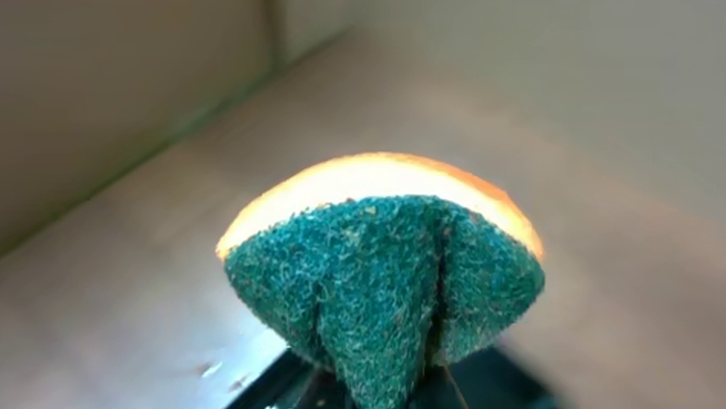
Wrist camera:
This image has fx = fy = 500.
<question>what's the real distance point (593, 130) to point (314, 62)</question>
<answer>The segment joining point (593, 130) and point (314, 62) has a length of 356 mm.</answer>
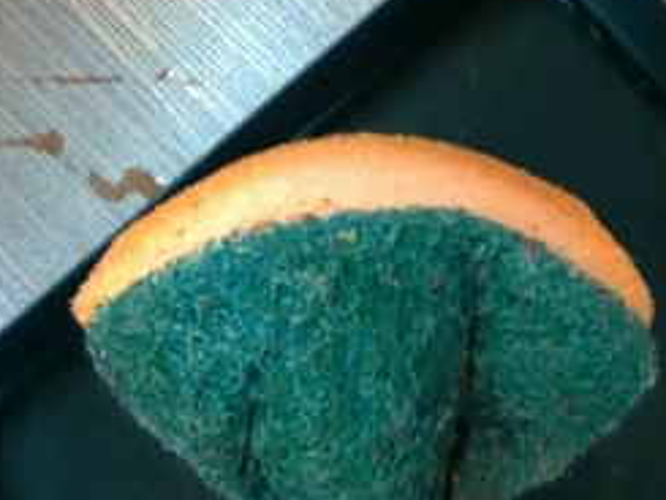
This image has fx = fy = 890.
<question>what's the real distance point (6, 72) to point (6, 20)</question>
<answer>The segment joining point (6, 72) and point (6, 20) has a length of 18 mm.</answer>
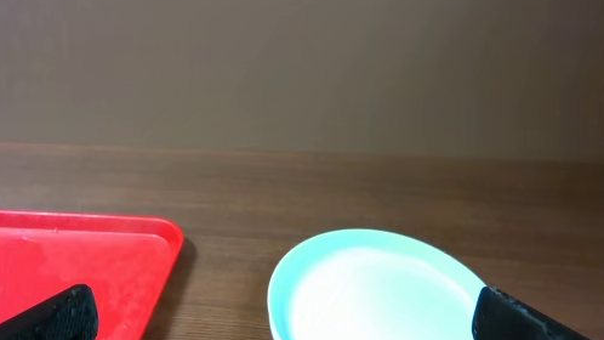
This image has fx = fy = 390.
<question>what's the real distance point (443, 258) to point (142, 277)</question>
<answer>The segment joining point (443, 258) and point (142, 277) has a length of 277 mm.</answer>
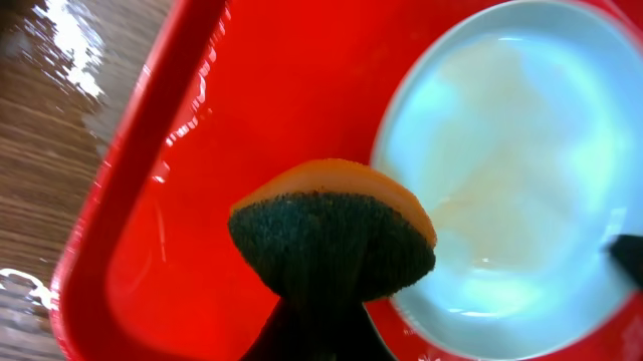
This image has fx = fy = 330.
<question>what's the real distance point (489, 60) to point (410, 265)</question>
<answer>The segment joining point (489, 60) and point (410, 265) has a length of 134 mm.</answer>
